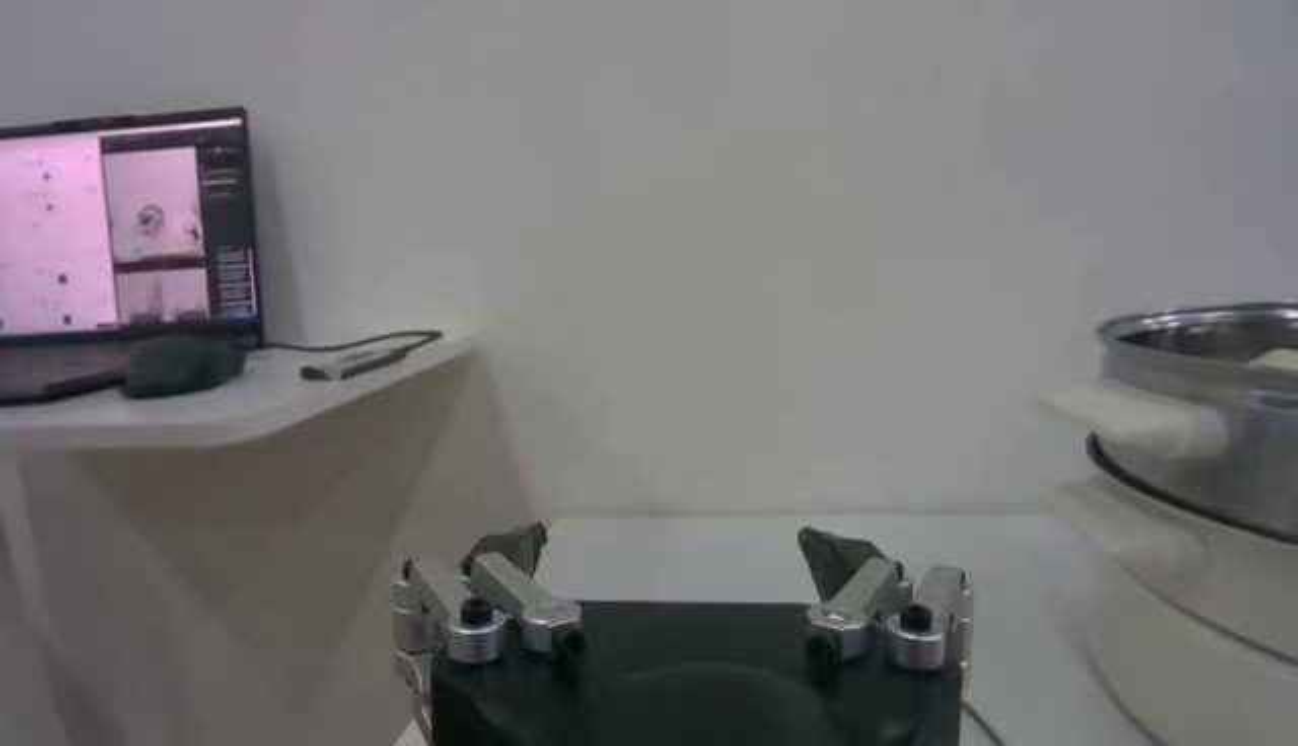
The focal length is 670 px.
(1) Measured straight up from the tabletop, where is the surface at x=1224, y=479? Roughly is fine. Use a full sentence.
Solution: Measured up from the tabletop, the surface at x=1224, y=479 is at 17cm.
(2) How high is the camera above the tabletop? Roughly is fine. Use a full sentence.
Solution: The lens's height over the tabletop is 31cm.
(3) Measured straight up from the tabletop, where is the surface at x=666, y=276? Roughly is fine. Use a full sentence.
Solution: Relative to the tabletop, the height of the surface at x=666, y=276 is 25cm.
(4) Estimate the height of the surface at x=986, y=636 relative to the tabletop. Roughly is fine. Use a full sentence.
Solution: The surface at x=986, y=636 is 0cm above the tabletop.
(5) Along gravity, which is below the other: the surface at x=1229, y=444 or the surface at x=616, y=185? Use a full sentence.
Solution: Of the surface at x=1229, y=444 and the surface at x=616, y=185, the surface at x=1229, y=444 is lower.
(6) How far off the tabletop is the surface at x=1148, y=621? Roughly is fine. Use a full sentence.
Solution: Measured up from the tabletop, the surface at x=1148, y=621 is at 7cm.
